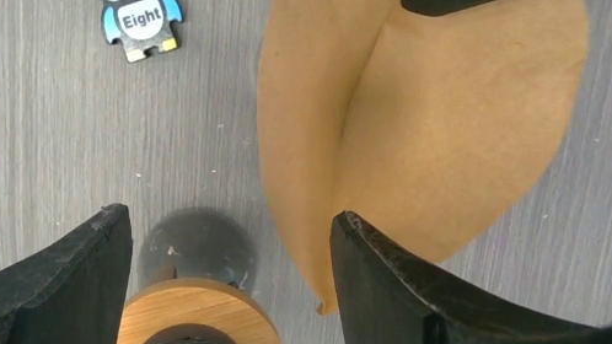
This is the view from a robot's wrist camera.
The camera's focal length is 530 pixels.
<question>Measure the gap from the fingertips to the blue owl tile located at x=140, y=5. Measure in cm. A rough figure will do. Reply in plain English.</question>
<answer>Straight-line range from the fingertips to the blue owl tile located at x=140, y=5: 25 cm.</answer>
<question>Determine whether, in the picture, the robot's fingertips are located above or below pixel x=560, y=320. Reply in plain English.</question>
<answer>In the picture, the robot's fingertips are above pixel x=560, y=320.</answer>
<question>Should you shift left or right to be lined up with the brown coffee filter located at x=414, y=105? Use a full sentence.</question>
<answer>For alignment with the brown coffee filter located at x=414, y=105, the direction of travel is right.</answer>
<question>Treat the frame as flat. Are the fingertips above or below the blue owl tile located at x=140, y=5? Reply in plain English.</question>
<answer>The fingertips appear below the blue owl tile located at x=140, y=5 in the frame.</answer>
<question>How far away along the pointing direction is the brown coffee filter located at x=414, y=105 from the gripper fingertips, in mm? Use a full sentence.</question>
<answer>Only counting the approach direction, the brown coffee filter located at x=414, y=105 is forward of the fingertip plane by 40 mm.</answer>
